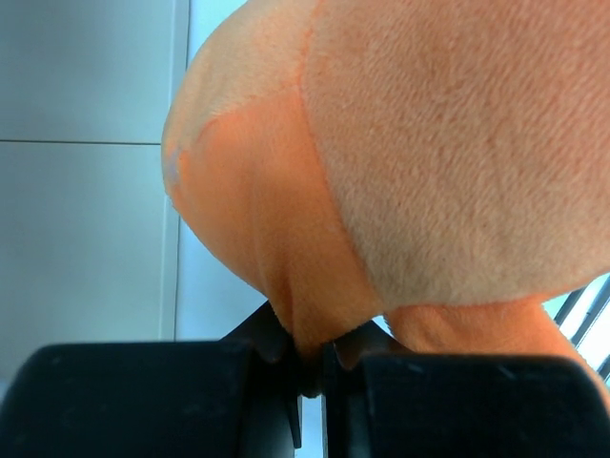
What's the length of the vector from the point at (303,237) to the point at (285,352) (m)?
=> 0.021 meters.
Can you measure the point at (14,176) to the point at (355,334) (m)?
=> 0.397 meters.
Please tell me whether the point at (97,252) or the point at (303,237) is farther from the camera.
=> The point at (97,252).
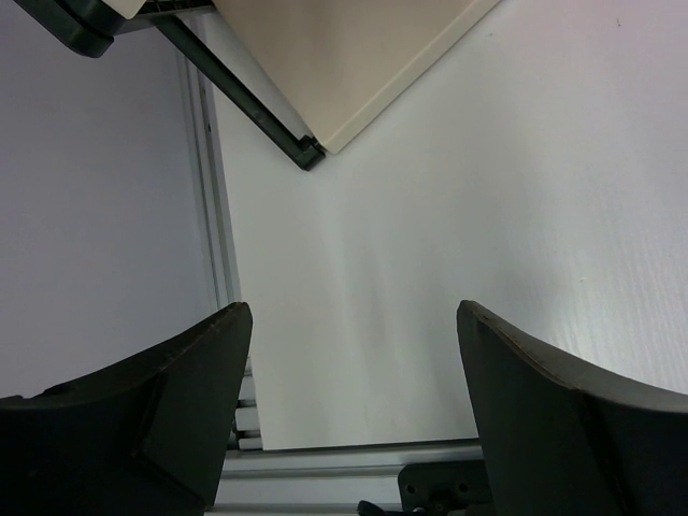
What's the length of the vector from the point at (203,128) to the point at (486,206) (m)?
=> 0.317 meters.
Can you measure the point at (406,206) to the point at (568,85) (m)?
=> 0.145 meters.
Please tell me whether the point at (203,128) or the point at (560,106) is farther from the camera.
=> The point at (203,128).
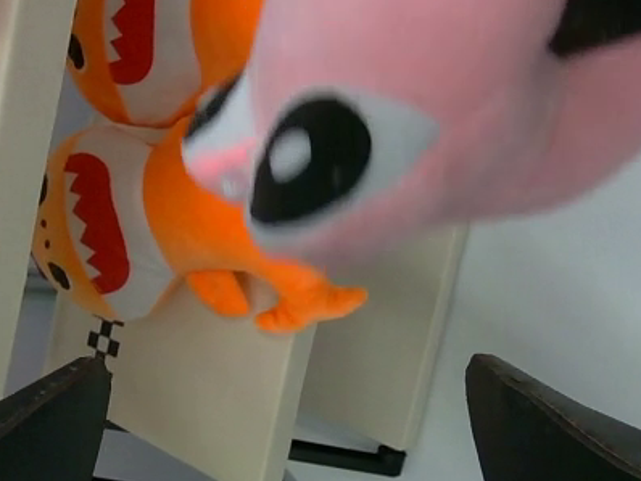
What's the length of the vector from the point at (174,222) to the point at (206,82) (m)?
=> 0.086 meters.
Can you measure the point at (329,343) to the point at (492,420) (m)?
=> 0.475 meters.
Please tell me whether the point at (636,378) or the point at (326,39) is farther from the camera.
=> The point at (636,378).
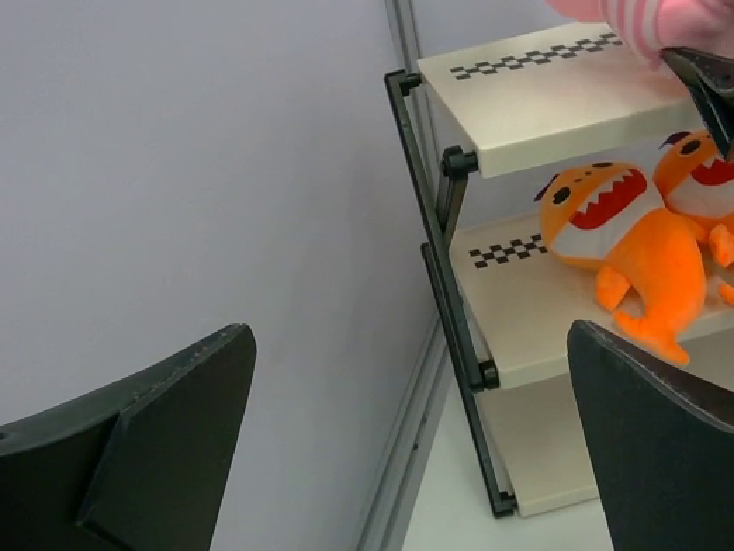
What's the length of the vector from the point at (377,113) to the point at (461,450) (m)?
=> 0.449 meters.
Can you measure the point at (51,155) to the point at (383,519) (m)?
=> 0.529 meters.
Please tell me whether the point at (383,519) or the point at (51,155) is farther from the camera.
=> The point at (383,519).
